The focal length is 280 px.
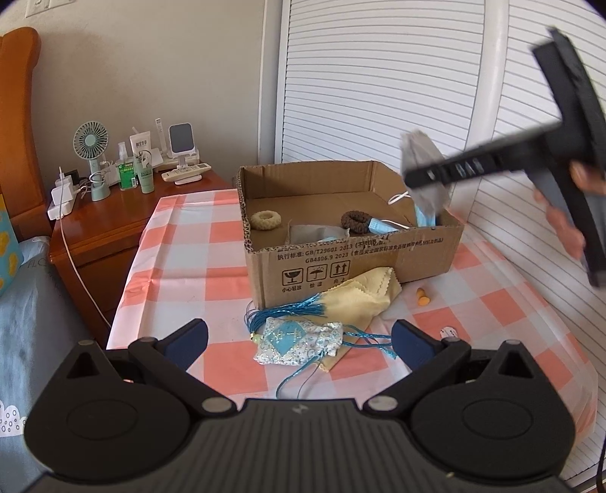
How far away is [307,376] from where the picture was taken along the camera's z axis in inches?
9.09

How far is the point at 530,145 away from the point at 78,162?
1.004m

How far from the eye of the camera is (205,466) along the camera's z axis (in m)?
0.039

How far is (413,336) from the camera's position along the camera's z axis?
0.361 feet

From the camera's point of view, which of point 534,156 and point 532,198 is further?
point 532,198

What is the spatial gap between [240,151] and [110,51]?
64.2cm

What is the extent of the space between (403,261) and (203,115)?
88.0 cm

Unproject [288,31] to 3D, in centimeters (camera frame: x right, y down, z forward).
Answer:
(-4.7, -79.3, 77.8)

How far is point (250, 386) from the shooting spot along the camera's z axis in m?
0.220

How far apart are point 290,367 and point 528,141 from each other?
0.819 feet

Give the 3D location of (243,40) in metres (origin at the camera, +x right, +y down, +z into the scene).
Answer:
(-0.205, -0.760, 0.780)

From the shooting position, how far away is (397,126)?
621 mm

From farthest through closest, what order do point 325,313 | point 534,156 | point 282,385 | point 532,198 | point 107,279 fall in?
point 107,279
point 532,198
point 325,313
point 282,385
point 534,156

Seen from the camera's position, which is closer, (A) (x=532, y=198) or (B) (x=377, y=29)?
(A) (x=532, y=198)

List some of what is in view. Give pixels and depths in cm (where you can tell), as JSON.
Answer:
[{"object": "grey lace-trimmed fabric sachet", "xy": [420, 152]}, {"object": "open brown cardboard box", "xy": [349, 228], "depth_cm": 38.1}, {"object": "checked tabletop", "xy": [182, 273], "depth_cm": 32.1}, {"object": "floral blue-tasselled pouch", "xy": [299, 339], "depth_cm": 23.3}]

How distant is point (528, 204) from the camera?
1.285ft

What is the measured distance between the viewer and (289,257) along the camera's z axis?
0.833 feet

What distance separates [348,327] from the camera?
0.265 metres
